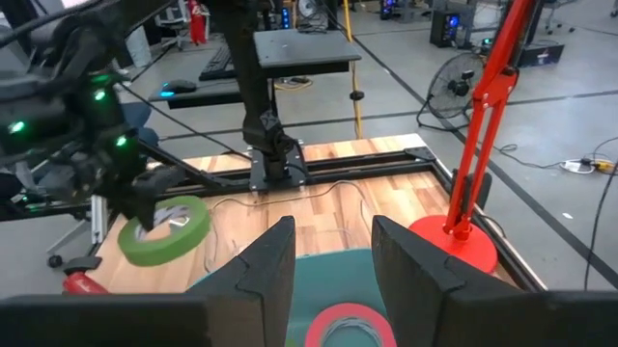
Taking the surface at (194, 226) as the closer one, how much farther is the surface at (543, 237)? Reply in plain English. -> Close to 4 ft.
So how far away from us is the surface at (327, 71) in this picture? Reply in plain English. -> That's 4 ft.
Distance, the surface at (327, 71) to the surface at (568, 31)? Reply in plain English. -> roughly 19 ft
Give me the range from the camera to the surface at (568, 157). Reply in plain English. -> The depth is 7 ft.
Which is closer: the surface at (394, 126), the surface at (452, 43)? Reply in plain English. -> Going with the surface at (394, 126).
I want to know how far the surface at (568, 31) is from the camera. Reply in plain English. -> 16 ft.
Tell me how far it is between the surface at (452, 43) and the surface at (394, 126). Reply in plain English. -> Close to 10 ft.
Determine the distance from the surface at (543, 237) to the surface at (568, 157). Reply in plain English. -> About 3 ft apart.
